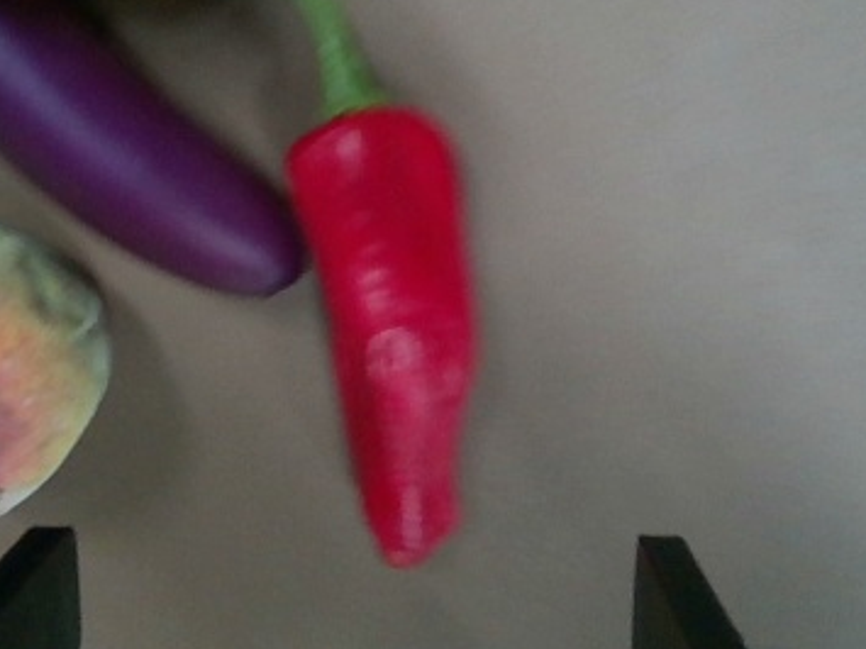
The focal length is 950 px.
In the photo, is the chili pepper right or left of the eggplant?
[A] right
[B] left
[A]
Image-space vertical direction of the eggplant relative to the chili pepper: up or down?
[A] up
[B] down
[A]
